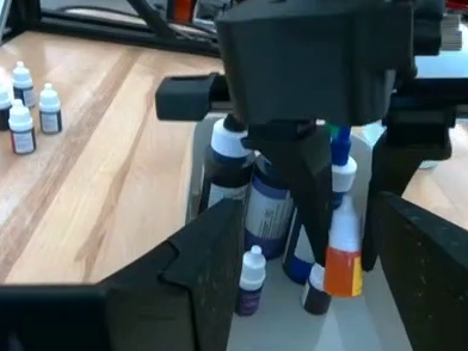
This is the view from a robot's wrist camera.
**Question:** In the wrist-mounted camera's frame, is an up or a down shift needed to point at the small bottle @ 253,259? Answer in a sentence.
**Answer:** Aiming the end effector at the small bottle @ 253,259 requires, in the camera image, a move down.

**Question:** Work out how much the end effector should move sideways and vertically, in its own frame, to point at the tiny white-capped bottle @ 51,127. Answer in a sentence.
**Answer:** To center the tiny white-capped bottle @ 51,127 on the tool axis, the gripper moves 9.0 in to the left and 2.5 in down.

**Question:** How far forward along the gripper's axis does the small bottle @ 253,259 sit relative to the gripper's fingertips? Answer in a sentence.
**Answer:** The axial distance from the jaws to the small bottle @ 253,259 is 3.5 in.

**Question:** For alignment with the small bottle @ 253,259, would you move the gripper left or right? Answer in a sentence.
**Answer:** The small bottle @ 253,259 is positioned to the gripper's left.

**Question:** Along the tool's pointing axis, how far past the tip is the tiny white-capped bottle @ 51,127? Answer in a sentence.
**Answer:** The remaining forward travel before the fingers are even with the tiny white-capped bottle @ 51,127 is 10.3 in.

